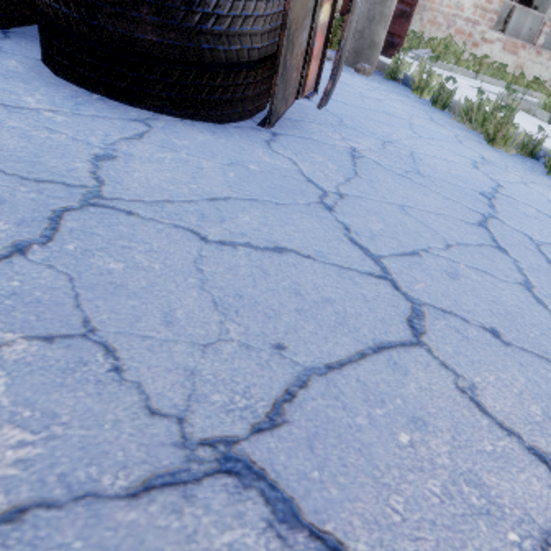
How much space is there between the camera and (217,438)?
99 cm

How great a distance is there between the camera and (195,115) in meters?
2.84

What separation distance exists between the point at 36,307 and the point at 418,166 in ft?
8.98

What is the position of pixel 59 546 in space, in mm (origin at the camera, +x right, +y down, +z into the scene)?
(-306, 390, 740)

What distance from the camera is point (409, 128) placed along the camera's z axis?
176 inches

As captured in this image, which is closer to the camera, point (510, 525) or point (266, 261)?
point (510, 525)

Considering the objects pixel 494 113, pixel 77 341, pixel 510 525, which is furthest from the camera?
pixel 494 113

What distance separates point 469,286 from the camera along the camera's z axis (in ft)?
6.35

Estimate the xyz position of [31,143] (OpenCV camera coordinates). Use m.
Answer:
(-0.86, -0.46, 2.02)

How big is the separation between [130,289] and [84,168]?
2.55 feet

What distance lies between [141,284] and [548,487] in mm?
1087

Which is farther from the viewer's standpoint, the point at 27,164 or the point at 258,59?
the point at 258,59

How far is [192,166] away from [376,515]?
1691 mm

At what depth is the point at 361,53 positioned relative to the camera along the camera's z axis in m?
7.02

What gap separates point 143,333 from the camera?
3.98 feet

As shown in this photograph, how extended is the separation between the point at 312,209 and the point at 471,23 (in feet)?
51.1

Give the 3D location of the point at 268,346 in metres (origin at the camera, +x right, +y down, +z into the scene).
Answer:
(-0.01, 0.18, 1.28)

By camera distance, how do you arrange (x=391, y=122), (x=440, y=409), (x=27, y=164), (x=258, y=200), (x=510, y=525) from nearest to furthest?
1. (x=510, y=525)
2. (x=440, y=409)
3. (x=27, y=164)
4. (x=258, y=200)
5. (x=391, y=122)

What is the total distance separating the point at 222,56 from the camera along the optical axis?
2712 millimetres

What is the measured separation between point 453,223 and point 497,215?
517 mm

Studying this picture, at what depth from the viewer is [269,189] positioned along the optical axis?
7.44 feet

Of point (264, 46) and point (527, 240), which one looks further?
point (264, 46)

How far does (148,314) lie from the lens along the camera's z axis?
128cm
